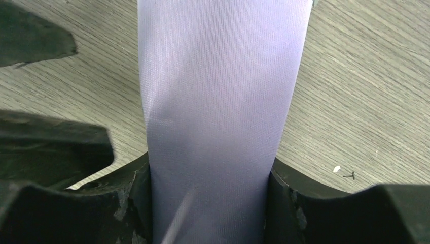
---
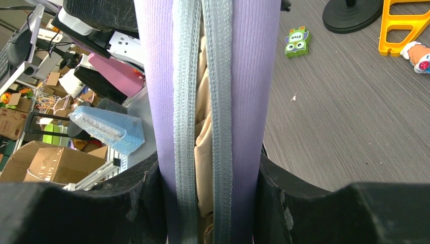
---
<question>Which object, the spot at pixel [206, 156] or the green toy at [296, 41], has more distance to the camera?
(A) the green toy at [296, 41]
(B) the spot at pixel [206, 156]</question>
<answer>A</answer>
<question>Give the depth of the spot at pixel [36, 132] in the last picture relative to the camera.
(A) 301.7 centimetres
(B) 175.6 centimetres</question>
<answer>B</answer>
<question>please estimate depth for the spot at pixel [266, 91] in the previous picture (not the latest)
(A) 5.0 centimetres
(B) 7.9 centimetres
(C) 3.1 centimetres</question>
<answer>B</answer>
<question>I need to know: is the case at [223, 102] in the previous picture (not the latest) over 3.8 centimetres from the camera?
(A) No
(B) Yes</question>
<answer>B</answer>
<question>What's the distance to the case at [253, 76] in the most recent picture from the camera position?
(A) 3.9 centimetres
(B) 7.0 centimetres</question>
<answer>B</answer>
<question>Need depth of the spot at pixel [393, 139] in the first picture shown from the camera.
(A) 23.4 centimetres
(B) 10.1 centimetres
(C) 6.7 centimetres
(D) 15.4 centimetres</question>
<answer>D</answer>
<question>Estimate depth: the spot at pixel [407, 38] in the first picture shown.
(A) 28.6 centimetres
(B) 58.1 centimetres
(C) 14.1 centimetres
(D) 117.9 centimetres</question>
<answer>C</answer>
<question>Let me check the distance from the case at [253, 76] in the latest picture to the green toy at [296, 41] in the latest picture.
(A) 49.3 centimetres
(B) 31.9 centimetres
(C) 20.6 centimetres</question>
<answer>A</answer>
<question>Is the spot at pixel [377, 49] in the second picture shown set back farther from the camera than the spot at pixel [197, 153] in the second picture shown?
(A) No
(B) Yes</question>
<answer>B</answer>
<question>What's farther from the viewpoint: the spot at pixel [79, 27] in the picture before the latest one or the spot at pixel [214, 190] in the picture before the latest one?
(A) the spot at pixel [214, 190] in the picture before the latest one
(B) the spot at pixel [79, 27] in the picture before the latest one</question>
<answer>B</answer>
